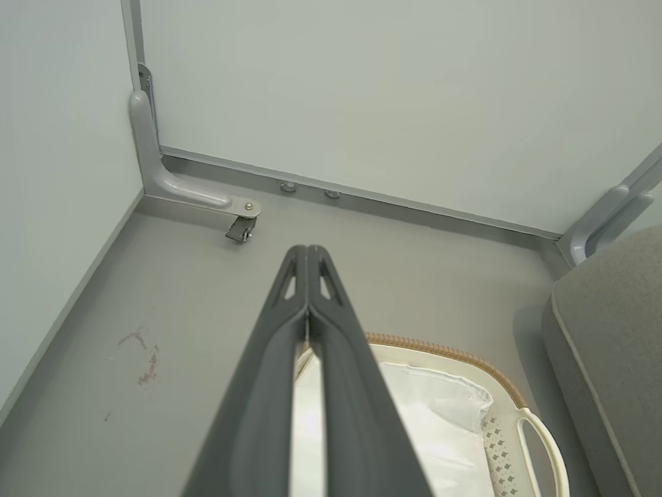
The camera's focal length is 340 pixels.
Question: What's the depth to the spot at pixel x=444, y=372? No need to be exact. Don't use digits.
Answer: Eighteen inches

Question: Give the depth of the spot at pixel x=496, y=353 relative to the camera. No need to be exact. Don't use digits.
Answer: Twenty-five inches

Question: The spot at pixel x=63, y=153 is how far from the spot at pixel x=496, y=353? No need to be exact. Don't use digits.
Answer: Twenty-nine inches

